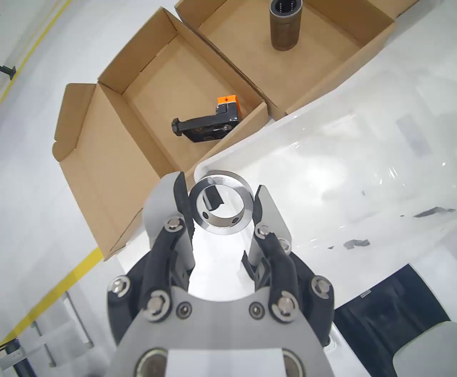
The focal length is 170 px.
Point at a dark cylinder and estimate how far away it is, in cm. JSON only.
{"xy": [284, 25], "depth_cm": 26.1}
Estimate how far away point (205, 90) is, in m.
0.353
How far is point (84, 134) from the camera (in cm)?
41.6
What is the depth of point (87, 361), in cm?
126.6
